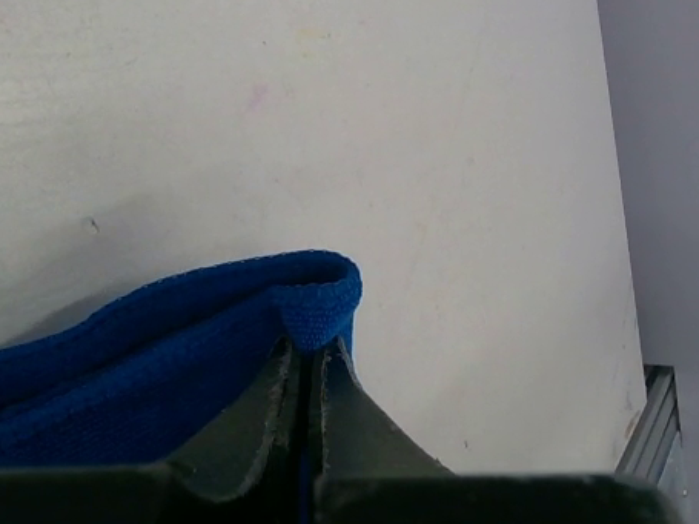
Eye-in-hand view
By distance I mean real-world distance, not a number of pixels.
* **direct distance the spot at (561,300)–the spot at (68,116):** 34.3 cm
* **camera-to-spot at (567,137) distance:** 42.0 cm
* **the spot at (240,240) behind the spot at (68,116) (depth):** 4.4 cm
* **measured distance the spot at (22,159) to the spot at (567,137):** 36.6 cm
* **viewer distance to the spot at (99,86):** 16.0 cm
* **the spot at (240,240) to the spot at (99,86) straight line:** 6.4 cm
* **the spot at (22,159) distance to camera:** 14.5 cm
